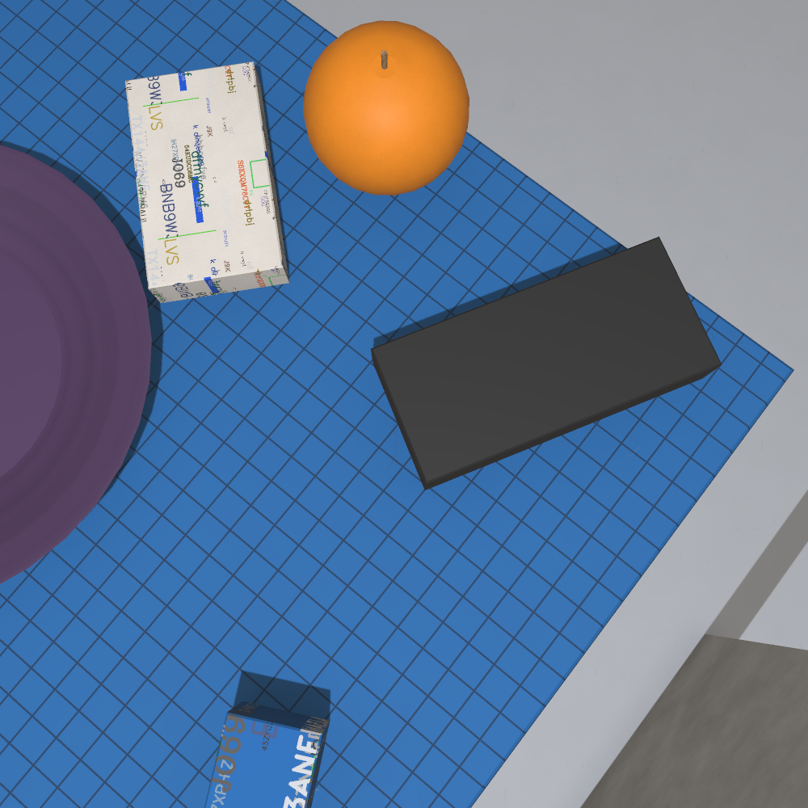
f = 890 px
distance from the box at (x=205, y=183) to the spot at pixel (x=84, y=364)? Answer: Roughly 0.103 m.
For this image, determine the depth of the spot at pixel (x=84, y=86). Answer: Roughly 0.456 m.
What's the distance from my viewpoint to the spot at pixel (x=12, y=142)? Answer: Roughly 0.450 m.
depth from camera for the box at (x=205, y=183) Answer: Roughly 0.421 m.
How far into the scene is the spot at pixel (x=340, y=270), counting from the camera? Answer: Roughly 0.436 m.
